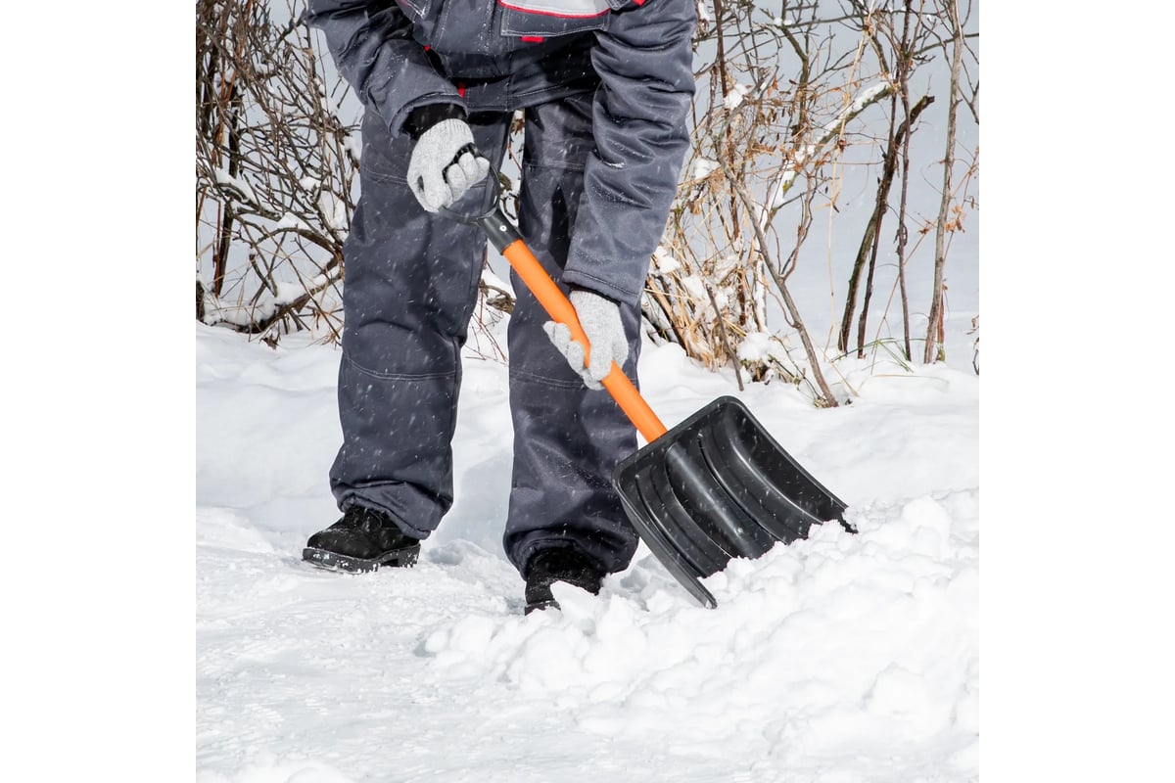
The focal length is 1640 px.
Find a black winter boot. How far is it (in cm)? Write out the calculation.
Pixel: (360, 543)
Edge pixels: (302, 549), (418, 540)
Apparent size = sqrt((418 - 302)**2 + (549 - 540)**2) = 116 px
True size ~ 21.9 cm
Distance from the camera = focal length * true size / apparent size = 1640 * 21.9 / 116 = 309.6 cm
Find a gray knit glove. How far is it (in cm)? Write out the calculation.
Pixel: (597, 336)
Edge pixels: (587, 292), (598, 388)
Apparent size = sqrt((598 - 587)**2 + (388 - 292)**2) = 97 px
True size ~ 16.6 cm
Distance from the camera = focal length * true size / apparent size = 1640 * 16.6 / 97 = 280.7 cm
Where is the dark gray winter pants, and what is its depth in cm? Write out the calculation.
Pixel: (433, 333)
Edge pixels: (471, 117), (524, 572)
Apparent size = sqrt((524 - 471)**2 + (572 - 117)**2) = 458 px
True size ~ 85.1 cm
Distance from the camera = focal length * true size / apparent size = 1640 * 85.1 / 458 = 304.7 cm
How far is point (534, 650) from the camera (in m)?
2.523
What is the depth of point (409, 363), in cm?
310.0
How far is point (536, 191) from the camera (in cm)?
294.9
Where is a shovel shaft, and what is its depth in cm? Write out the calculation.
Pixel: (578, 335)
Edge pixels: (492, 236), (658, 436)
Apparent size = sqrt((658 - 492)**2 + (436 - 236)**2) = 260 px
True size ~ 44.9 cm
Distance from the camera = focal length * true size / apparent size = 1640 * 44.9 / 260 = 283.2 cm
